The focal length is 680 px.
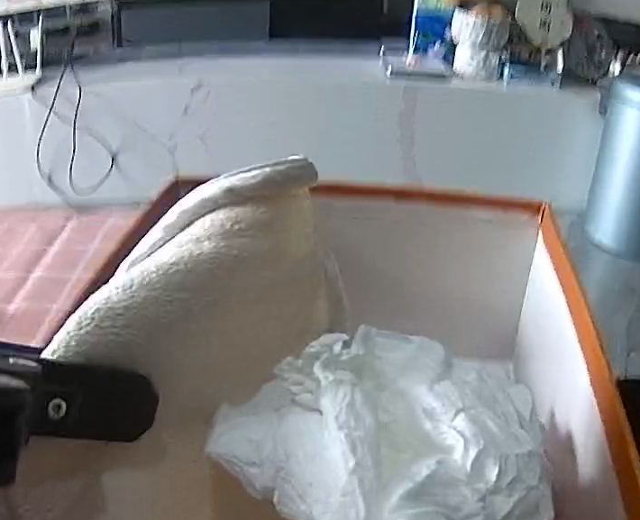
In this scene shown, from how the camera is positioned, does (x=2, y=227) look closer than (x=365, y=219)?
No

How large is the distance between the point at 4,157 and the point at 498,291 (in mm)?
1561

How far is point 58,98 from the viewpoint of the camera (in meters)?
1.538

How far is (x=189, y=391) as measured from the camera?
7.73 inches

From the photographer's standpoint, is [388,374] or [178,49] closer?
[388,374]

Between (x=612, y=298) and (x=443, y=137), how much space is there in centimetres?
54.6

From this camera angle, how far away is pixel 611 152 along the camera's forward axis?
1.422 meters

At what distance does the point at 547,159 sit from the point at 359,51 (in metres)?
0.565

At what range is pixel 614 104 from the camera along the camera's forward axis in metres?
1.384

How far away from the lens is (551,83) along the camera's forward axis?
154.8 cm

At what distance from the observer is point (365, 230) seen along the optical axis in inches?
14.87

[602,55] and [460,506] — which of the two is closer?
[460,506]

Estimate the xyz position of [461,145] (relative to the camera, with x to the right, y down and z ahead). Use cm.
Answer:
(33.0, -27.9, 157.9)

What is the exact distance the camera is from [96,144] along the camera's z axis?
159.7 centimetres

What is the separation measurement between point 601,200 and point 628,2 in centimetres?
60.6

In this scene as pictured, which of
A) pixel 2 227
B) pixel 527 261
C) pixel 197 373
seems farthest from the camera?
pixel 2 227

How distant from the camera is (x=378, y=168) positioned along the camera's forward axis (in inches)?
63.56

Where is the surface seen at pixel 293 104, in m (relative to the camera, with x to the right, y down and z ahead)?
(-0.067, -0.362, 1.549)

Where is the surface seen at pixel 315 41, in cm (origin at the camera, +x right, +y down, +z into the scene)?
(-2.5, -58.5, 174.5)

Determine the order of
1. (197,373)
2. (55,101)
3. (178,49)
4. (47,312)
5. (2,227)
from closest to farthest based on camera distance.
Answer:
(197,373) < (47,312) < (2,227) < (55,101) < (178,49)

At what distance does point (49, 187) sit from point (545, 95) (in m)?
1.238

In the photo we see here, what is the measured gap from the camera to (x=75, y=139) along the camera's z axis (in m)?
1.587

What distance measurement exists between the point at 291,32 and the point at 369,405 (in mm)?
1699
